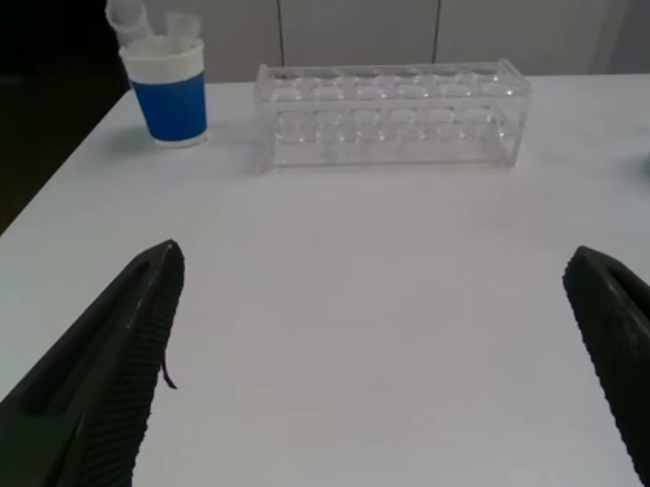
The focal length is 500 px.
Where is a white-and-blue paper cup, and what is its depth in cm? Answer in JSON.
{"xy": [165, 75], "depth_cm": 46.0}
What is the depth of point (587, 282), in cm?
10.8
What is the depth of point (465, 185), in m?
0.440
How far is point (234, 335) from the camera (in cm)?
31.0
